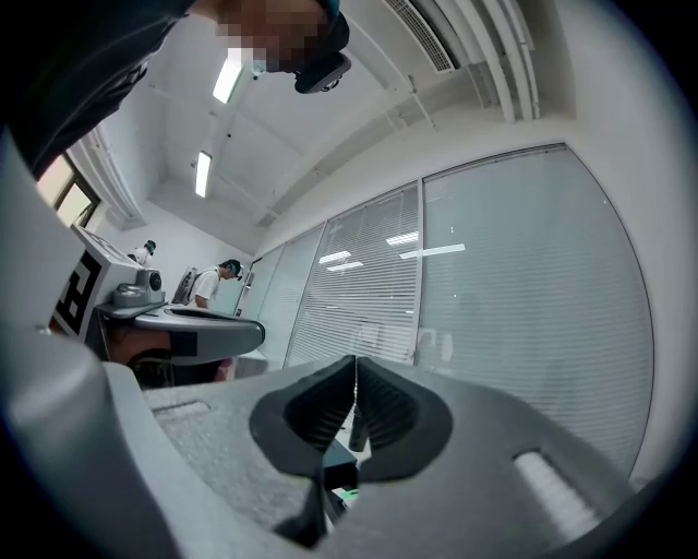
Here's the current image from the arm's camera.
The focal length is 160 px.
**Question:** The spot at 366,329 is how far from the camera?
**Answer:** about 0.89 metres

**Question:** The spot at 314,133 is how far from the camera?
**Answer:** about 1.65 metres

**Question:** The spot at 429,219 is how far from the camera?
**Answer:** about 0.89 metres

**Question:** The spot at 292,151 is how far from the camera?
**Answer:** about 1.88 metres

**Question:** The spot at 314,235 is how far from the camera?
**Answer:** about 1.77 metres

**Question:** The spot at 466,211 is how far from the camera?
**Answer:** about 0.74 metres

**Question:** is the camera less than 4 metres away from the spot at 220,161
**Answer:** yes

